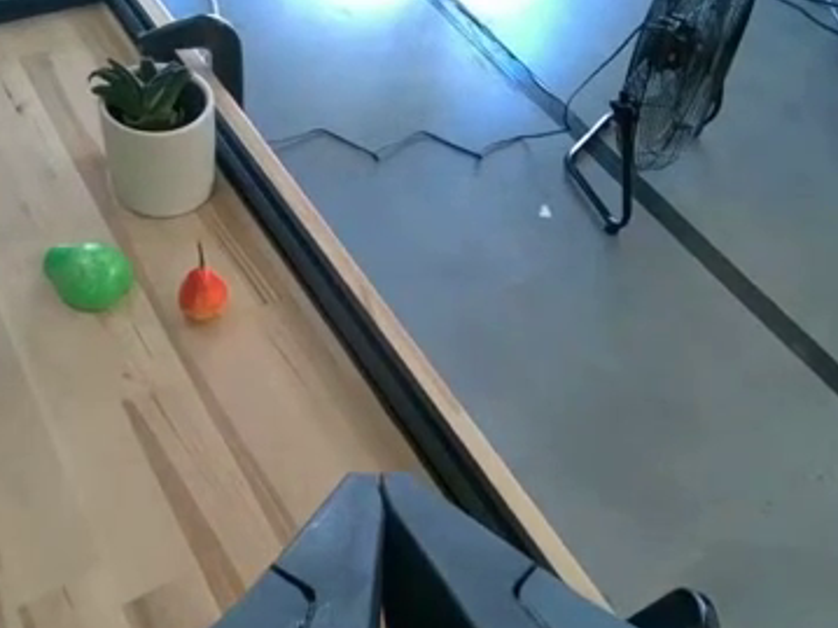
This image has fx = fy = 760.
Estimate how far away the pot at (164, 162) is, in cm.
50.4
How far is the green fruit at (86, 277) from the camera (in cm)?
48.0
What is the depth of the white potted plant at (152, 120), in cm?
49.8
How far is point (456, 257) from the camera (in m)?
1.741
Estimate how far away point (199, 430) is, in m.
0.443
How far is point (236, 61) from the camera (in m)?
0.639
